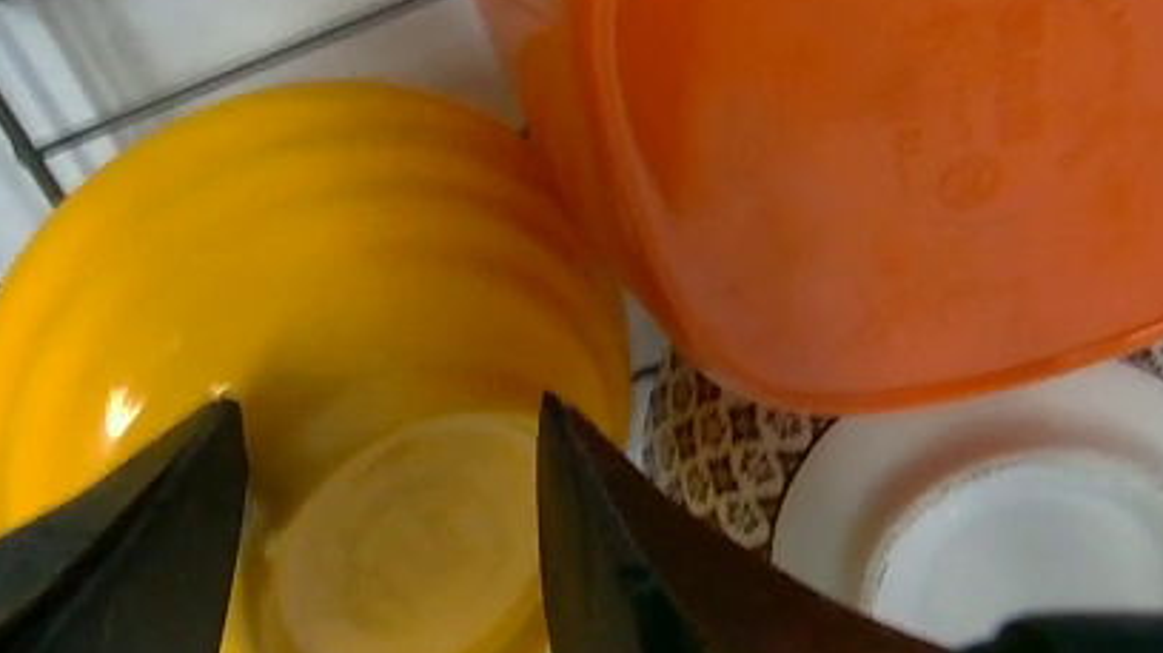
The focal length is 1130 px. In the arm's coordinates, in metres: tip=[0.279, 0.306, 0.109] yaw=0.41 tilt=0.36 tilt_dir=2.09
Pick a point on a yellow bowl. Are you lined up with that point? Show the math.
Yellow bowl: at (349, 255)
Going straight down, the gripper lands at: (383, 432)
Error right in the image ≈ -0.005 m
Error up in the image ≈ 0.019 m
Image right, in the arm's axes = (cos(yaw), sin(yaw)) = (cos(0.41), sin(0.41)) = (0.917, 0.399)
Image up, in the arm's axes = (-sin(yaw), cos(yaw)) = (-0.399, 0.917)
Move = error right × image right + error up × image up = -0.005 × (0.917, 0.399) + 0.019 × (-0.399, 0.917) = (-0.012, 0.015) m
Target = tip + move = (0.279, 0.306) + (-0.012, 0.015) = (0.267, 0.321) m
Distance to move = √((-0.012)² + 0.015²) = 0.019 m
Lined up (within 0.02 m)? 0.019 < 0.02, so yes
